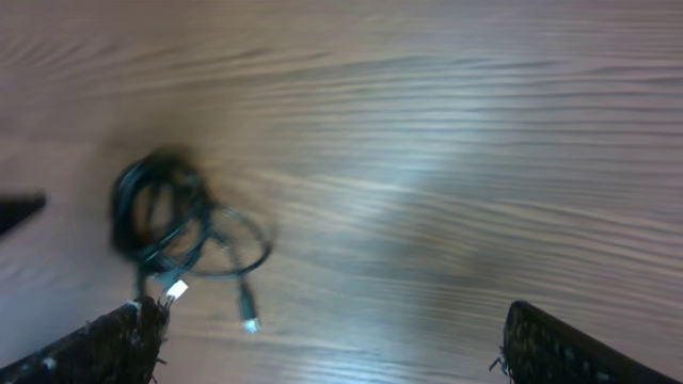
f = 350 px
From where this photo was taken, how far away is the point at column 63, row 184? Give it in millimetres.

421 millimetres

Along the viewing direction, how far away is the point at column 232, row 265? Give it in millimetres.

368 millimetres

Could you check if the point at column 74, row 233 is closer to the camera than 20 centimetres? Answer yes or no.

no

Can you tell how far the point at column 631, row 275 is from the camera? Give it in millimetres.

279 millimetres

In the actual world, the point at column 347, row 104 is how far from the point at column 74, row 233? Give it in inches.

14.5 inches

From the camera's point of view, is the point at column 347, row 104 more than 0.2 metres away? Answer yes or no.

yes

